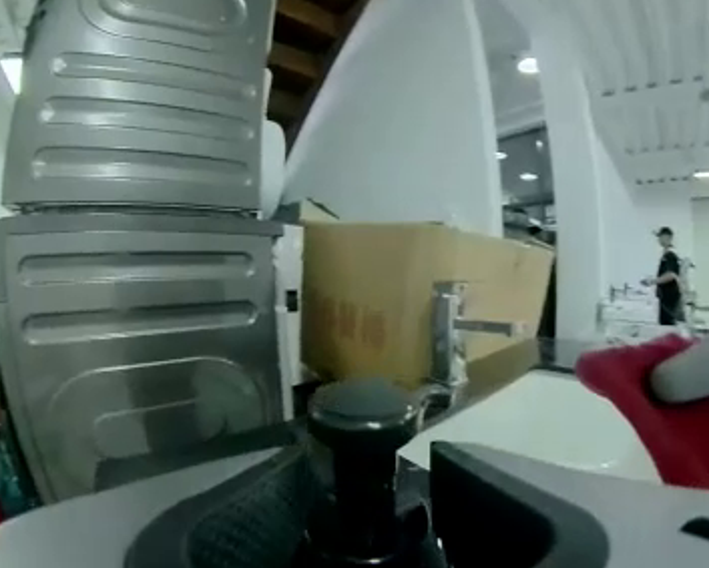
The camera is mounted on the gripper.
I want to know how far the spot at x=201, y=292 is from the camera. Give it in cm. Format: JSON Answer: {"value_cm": 52.1}
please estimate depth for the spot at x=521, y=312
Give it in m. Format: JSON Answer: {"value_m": 0.713}
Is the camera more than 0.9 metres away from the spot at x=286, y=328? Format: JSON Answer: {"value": false}
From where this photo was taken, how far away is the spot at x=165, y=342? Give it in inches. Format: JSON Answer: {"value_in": 19.0}
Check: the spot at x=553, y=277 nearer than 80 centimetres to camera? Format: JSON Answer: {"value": false}
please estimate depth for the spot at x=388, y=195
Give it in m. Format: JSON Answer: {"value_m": 1.437}
